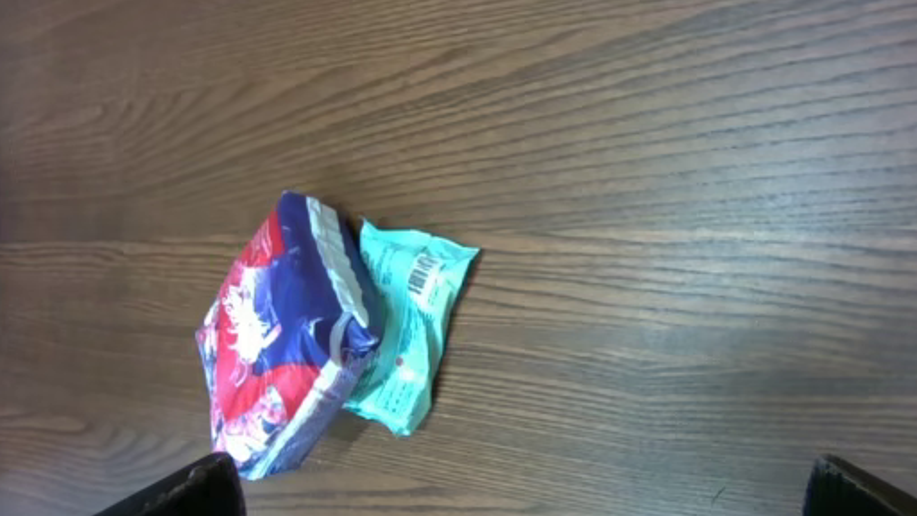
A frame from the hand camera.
Question: Give me the range from the camera to the barcode @ 427,264. Tell me briefly.
Answer: The barcode @ 427,264 appears at a camera distance of 35.7 cm.

Question: Which way, and how far, should the hand shift sideways to be centered on the barcode @ 427,264? Use a full sentence.
Answer: The left/right displacement of the barcode @ 427,264 relative to the tool tip is 5.8 cm to the left.

